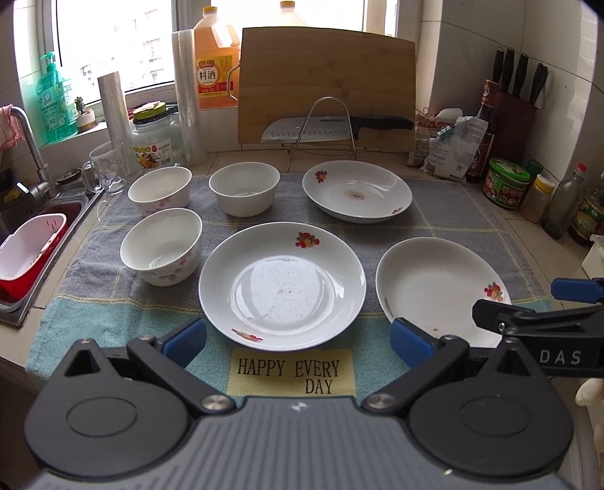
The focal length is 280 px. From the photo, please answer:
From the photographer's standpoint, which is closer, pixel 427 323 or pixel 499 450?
pixel 499 450

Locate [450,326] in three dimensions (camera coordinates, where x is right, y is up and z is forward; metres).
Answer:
(0.171, -0.083, 0.277)

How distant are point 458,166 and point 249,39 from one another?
496mm

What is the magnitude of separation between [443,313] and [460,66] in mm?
561

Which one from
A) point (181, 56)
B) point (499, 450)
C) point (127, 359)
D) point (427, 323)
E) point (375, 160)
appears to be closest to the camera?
point (499, 450)

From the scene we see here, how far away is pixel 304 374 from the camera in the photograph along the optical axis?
245 mm

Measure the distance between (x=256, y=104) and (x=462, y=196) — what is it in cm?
44.1

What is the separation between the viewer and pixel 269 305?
296 mm

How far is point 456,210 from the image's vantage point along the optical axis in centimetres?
45.3

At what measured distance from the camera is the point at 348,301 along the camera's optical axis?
285 mm

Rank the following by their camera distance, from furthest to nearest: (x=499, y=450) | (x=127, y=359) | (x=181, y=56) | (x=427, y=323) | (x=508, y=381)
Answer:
(x=181, y=56), (x=427, y=323), (x=127, y=359), (x=508, y=381), (x=499, y=450)

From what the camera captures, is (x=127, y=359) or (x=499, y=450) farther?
(x=127, y=359)

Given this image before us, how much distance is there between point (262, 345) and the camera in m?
0.24

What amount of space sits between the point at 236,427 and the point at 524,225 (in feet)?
2.03

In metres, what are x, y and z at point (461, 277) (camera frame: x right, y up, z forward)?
(0.213, -0.032, 0.323)

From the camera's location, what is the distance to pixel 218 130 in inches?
22.50

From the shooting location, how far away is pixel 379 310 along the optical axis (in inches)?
11.77

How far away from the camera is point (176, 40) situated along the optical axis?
371 mm

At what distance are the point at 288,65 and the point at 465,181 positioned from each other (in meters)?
0.44

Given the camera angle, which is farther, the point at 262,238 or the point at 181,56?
the point at 181,56

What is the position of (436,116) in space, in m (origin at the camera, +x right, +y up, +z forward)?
(0.307, 0.305, 0.516)

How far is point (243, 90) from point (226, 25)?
183 mm

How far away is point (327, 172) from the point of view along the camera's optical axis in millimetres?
486
